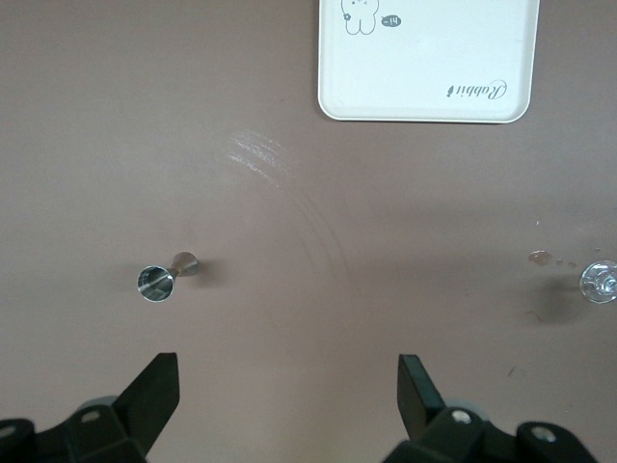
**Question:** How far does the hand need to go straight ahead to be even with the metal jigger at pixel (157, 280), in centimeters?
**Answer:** 31.5

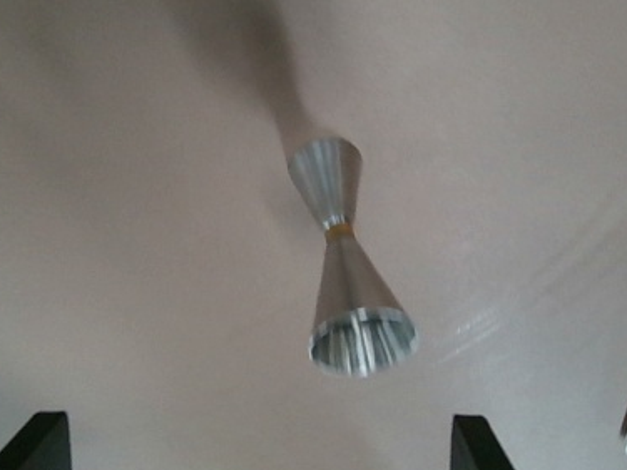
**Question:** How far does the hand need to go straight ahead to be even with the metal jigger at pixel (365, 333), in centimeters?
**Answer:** 11.7

